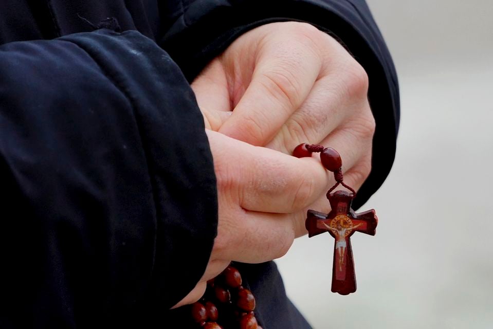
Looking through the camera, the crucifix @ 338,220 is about 33 centimetres away.
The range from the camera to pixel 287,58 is 34 centimetres.
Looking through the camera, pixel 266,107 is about 32 centimetres away.
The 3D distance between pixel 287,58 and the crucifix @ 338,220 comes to 6 centimetres.
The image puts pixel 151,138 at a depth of 27 centimetres.
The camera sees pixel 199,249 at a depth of 29 centimetres.
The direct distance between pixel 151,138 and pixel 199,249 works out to 4 centimetres.
